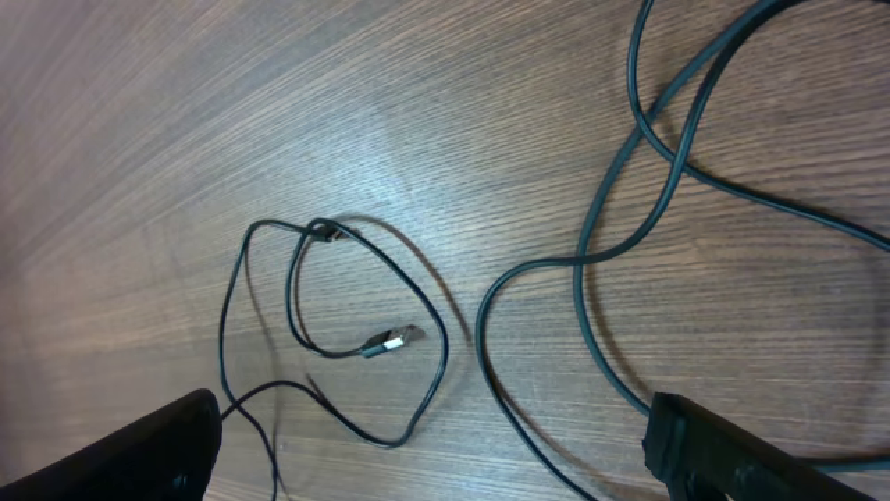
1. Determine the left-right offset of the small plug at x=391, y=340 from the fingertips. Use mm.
Left 28 mm.
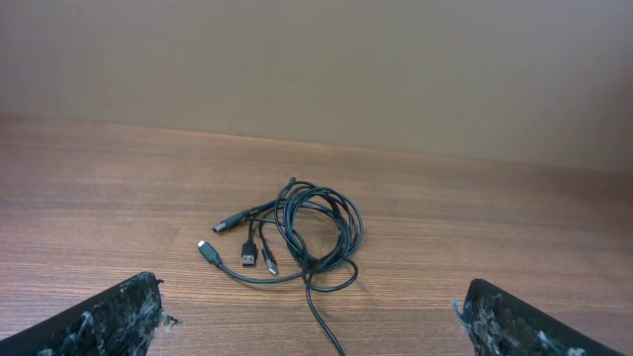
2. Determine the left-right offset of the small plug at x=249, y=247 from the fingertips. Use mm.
Left 72 mm.
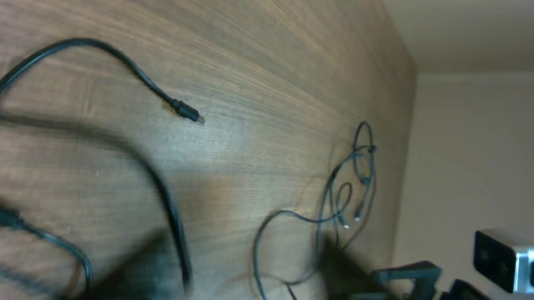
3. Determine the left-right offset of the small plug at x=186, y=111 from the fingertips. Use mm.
Left 43 mm.
